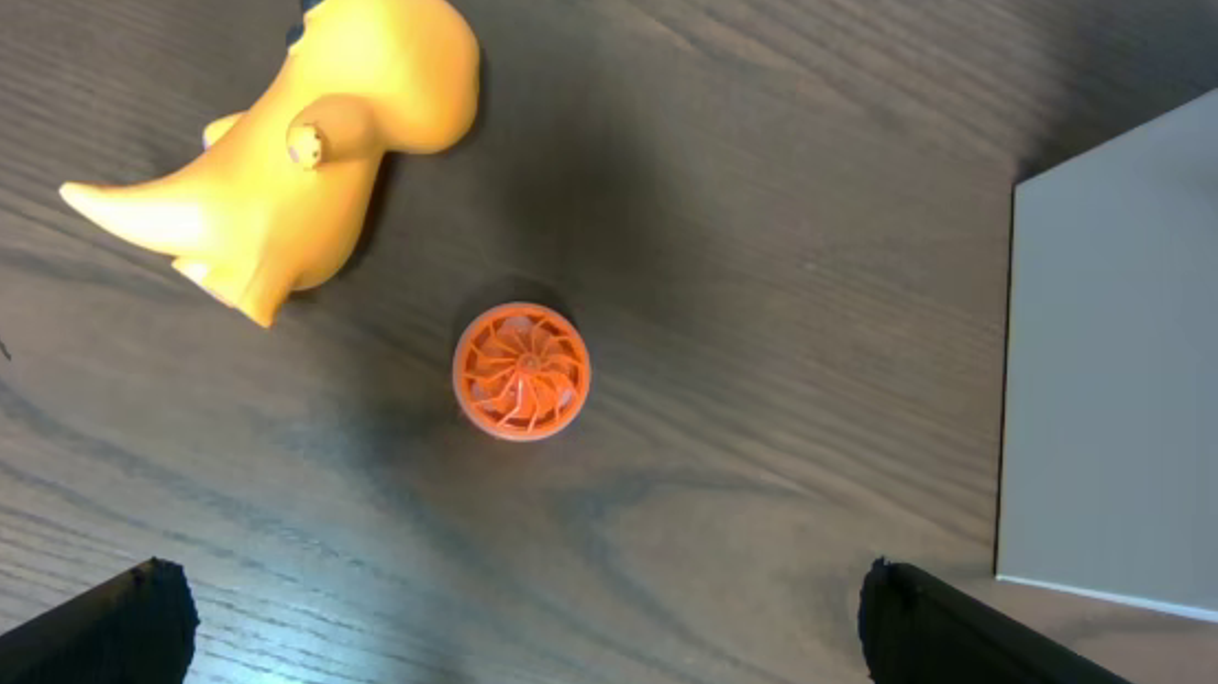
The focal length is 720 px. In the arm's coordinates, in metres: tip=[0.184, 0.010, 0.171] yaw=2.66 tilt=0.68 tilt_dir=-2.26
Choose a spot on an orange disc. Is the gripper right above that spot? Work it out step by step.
Orange disc: at (522, 368)
Spot straight below the gripper: (437, 530)
Offset right in the image ≈ 0.027 m
Offset up in the image ≈ 0.059 m
Image right, in the arm's axes = (cos(yaw), sin(yaw)) = (cos(2.66), sin(2.66)) = (-0.886, 0.463)
Image up, in the arm's axes = (-sin(yaw), cos(yaw)) = (-0.463, -0.886)
Move = offset right · image right + offset up · image up = 0.027 · (-0.886, 0.463) + 0.059 · (-0.463, -0.886) = (-0.051, -0.040) m
New position = tip + move = (0.184, 0.010) + (-0.051, -0.040) = (0.133, -0.030) m
Length of the move = √((-0.051)² + (-0.040)²) = 0.065 m
Lined up (within 0.02 m)? 0.065 ≥ 0.02, so no
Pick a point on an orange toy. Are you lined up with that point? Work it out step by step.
Orange toy: at (253, 214)
Spot straight below the gripper: (437, 530)
Offset right in the image ≈ -0.064 m
Offset up in the image ≈ 0.099 m
Image right, in the arm's axes = (cos(yaw), sin(yaw)) = (cos(2.66), sin(2.66)) = (-0.886, 0.463)
Image up, in the arm's axes = (-sin(yaw), cos(yaw)) = (-0.463, -0.886)
Move = offset right · image right + offset up · image up = -0.064 · (-0.886, 0.463) + 0.099 · (-0.463, -0.886) = (0.011, -0.117) m
New position = tip + move = (0.184, 0.010) + (0.011, -0.117) = (0.195, -0.107) m
Length of the move = √(0.011² + (-0.117)²) = 0.118 m
Lined up (within 0.02 m)? 0.118 ≥ 0.02, so no
